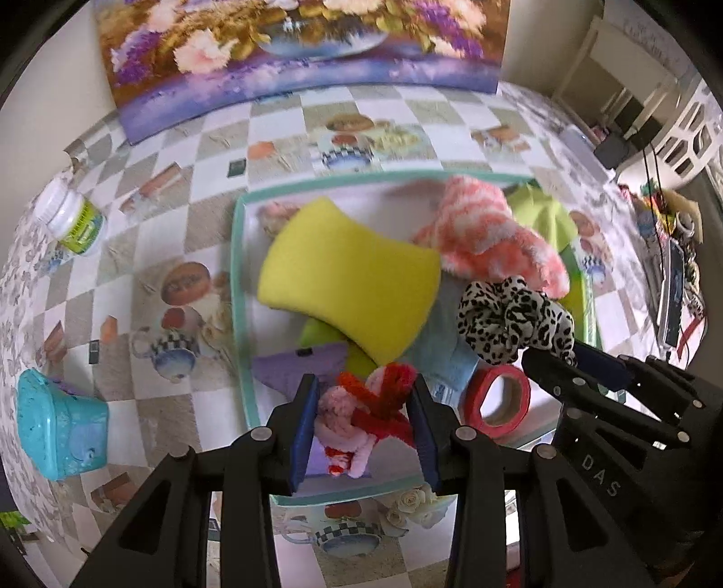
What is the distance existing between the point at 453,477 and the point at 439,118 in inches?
14.58

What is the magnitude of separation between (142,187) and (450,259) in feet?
1.15

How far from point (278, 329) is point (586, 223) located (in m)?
0.38

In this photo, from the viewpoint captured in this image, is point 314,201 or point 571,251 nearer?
point 314,201

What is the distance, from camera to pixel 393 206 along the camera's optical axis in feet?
0.77

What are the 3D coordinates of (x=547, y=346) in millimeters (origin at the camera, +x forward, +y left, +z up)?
(126, -103, -19)

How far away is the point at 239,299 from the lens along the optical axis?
0.602 ft

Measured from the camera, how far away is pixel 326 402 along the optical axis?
0.356 feet

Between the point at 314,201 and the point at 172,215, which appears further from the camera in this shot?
the point at 172,215

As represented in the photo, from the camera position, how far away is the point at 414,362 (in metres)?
0.18

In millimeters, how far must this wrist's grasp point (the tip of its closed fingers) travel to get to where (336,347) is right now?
37

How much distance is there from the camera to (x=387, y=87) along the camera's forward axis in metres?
0.30

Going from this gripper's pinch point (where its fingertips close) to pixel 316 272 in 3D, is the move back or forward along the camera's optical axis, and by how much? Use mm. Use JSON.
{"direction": "forward", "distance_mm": 21}

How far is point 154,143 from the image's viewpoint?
25.8 cm

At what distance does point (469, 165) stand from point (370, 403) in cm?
27.9

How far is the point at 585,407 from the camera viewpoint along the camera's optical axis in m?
0.08

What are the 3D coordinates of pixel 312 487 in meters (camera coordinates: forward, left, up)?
(0.167, 0.034, -0.126)

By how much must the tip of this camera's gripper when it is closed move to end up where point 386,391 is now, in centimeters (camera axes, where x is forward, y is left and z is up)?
(-2.0, -1.1, 0.2)

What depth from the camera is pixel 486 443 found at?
68mm

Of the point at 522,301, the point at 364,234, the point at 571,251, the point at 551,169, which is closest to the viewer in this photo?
the point at 522,301

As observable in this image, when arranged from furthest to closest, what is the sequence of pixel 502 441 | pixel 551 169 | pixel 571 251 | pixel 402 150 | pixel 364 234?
1. pixel 551 169
2. pixel 402 150
3. pixel 571 251
4. pixel 502 441
5. pixel 364 234

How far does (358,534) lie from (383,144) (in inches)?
14.32

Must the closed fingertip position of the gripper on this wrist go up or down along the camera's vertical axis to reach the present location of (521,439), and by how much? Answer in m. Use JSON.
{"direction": "down", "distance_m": 0.064}

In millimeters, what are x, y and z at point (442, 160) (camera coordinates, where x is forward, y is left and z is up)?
(259, -89, 162)

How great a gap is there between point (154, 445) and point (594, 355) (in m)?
0.33

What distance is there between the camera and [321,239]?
0.510ft

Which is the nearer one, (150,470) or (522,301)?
(522,301)
